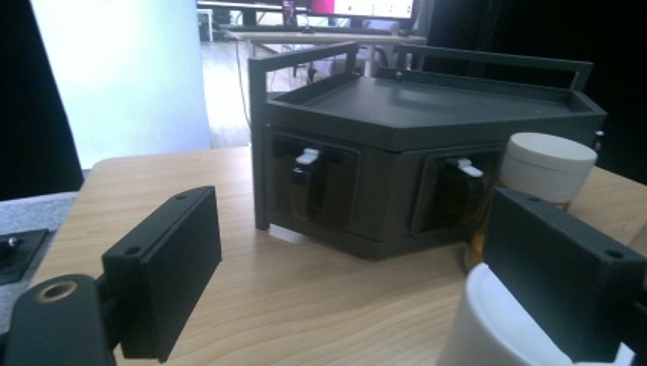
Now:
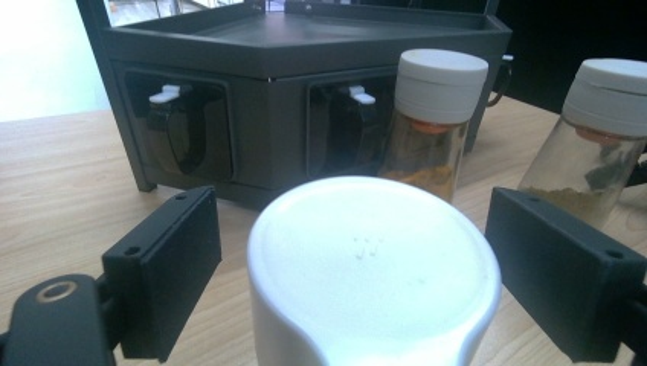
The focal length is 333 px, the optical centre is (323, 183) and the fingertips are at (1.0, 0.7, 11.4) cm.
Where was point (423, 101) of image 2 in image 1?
[533, 181]
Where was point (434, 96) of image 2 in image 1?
[543, 178]
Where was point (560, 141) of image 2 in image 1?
out of view
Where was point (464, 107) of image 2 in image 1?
[570, 189]
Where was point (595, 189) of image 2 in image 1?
out of view
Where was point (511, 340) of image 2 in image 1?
out of view
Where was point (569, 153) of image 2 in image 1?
out of view
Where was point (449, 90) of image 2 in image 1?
[558, 174]
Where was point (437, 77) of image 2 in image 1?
[548, 162]
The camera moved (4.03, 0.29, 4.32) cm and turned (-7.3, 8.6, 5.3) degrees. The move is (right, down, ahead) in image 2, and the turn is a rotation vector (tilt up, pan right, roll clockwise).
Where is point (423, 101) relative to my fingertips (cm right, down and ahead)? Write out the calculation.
Same point in image 1: (533, 181)
Lens distortion: small
Corrected for the turn = (533, 181) rotated by (7.3, -8.6, -5.3) degrees = (468, 124)
Shift in x = 468 - 423 = 45 px
Pixels from centre = 468 - 323 = 145 px
Depth = (focal length * move right - pixels from centre * move ahead) / shift = (333 * 4.03 - 145 * 4.32) / 45 = (1341.99 - 626.4) / 45 = 715.59 / 45 = 15.9 cm
Right of the camera = (x - centre x) * depth / focal length = (423 - 323) * 15.9 / 333 = 4.8 cm
Down from the camera = (y - centre y) * depth / focal length = (101 - 183) * 15.9 / 333 = -3.9 cm
From the fingertips = (right, down, depth) - fingertips = (4.8, -3.9, 15.9) - (1.0, 0.7, 11.4) = (3.8, -4.6, 4.5) cm
Between the fingers? no
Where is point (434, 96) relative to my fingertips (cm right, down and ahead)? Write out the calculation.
Same point in image 1: (543, 178)
Lens distortion: too large to triangulate
Depth: about 14.9 cm
Right of the camera = (x - centre x) * depth / focal length = (434 - 323) * 14.9 / 333 = 5.0 cm
Down from the camera = (y - centre y) * depth / focal length = (96 - 183) * 14.9 / 333 = -3.9 cm
From the fingertips = (right, down, depth) - fingertips = (5.0, -3.9, 14.9) - (1.0, 0.7, 11.4) = (4.0, -4.6, 3.5) cm
Between the fingers? no
